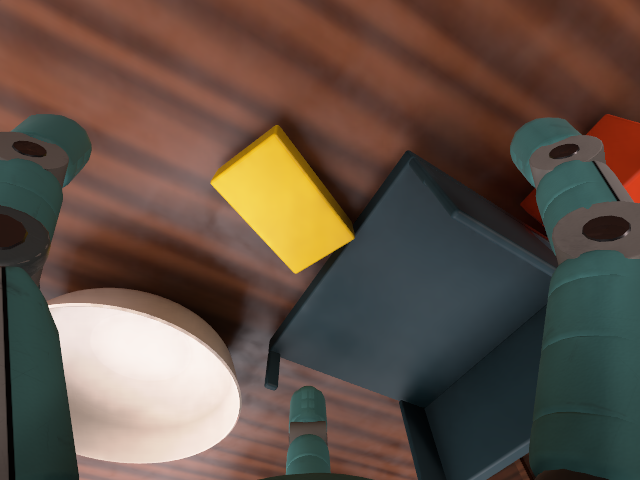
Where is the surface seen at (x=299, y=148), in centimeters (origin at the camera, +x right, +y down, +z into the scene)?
(-1.3, -5.7, 22.1)

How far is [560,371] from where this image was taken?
6.5 centimetres

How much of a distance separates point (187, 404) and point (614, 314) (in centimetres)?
33.7

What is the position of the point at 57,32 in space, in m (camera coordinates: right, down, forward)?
(-0.138, -0.109, 0.185)

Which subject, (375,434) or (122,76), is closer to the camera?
(122,76)

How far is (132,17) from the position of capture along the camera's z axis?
0.18m

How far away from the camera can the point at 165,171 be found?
22.6 cm

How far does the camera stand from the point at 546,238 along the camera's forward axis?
250 mm

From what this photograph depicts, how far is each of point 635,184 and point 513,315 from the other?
0.437 feet

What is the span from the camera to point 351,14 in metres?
0.19

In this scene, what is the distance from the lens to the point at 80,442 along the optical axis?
0.30 m

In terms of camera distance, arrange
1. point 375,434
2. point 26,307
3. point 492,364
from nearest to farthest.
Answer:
point 26,307
point 492,364
point 375,434

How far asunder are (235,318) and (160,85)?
179 millimetres

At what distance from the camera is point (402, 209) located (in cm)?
22.9

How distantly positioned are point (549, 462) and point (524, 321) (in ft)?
0.86

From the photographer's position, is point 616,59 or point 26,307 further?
point 616,59

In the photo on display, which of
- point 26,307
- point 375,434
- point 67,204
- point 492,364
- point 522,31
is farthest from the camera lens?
point 375,434

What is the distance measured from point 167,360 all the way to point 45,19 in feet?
0.82

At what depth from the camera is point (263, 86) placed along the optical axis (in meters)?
0.20

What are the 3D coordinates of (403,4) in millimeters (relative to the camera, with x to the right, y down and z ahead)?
(44, -123, 184)

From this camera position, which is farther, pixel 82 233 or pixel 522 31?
pixel 82 233

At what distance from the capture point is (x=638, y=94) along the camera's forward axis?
8.32 inches

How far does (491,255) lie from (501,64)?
0.12 metres
